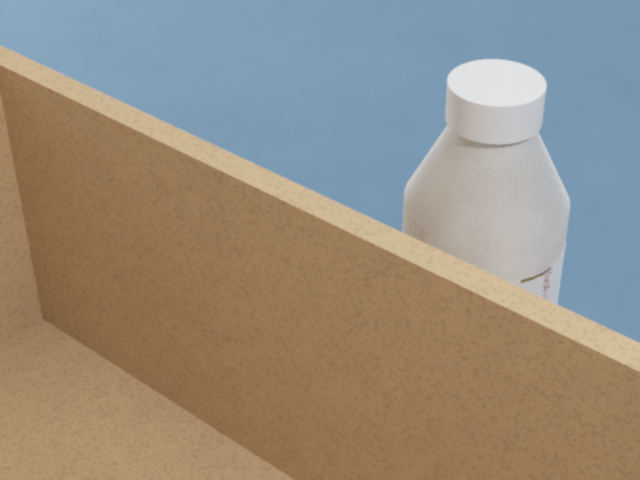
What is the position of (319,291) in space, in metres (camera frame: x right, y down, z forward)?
(0.000, 0.015, 0.360)

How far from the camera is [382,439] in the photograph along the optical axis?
1.226 feet

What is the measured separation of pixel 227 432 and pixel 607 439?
0.548 ft

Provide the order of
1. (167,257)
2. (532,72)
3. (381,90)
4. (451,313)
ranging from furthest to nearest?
(381,90), (167,257), (532,72), (451,313)

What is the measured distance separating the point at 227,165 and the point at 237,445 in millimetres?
117

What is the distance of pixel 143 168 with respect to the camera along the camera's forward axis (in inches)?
15.44

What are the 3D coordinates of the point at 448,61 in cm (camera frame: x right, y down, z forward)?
(7.2, -10.1, 67.8)

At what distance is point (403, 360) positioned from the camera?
34.9 cm

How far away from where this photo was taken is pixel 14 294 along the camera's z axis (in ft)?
1.556

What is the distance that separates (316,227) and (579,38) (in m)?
0.401

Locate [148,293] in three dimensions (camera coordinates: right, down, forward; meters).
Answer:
(-0.061, 0.019, 0.427)

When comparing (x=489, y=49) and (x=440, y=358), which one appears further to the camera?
(x=489, y=49)

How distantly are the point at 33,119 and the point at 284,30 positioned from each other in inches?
12.18

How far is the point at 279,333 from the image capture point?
1.260 feet

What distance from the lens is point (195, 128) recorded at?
62.0 cm

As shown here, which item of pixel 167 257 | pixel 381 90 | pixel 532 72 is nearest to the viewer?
pixel 532 72

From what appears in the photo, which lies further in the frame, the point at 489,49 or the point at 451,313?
the point at 489,49

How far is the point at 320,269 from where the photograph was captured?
35.5 centimetres

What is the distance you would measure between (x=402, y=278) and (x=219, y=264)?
0.079m

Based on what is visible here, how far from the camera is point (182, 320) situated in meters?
0.420

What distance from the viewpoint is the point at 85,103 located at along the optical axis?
0.399 meters

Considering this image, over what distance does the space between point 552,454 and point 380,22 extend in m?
0.438

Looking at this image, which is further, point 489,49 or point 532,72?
point 489,49
